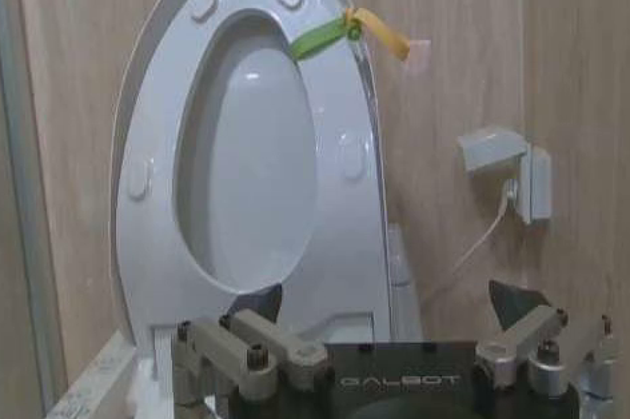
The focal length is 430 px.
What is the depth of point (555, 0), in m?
0.727
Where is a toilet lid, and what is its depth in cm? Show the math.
Pixel: (247, 164)
Endpoints: (114, 144), (375, 130)
Span in the image = √((375 − 114)² + (144 − 130)²) = 261 px
Physical span ≈ 36.7 cm
Depth = focal length × physical span ÷ span in the image = 430 × 36.7 ÷ 261 = 60.5 cm
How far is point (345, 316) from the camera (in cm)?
59.1
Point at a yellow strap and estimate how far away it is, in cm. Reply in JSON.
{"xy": [357, 16], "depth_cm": 57.9}
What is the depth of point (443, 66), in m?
0.912
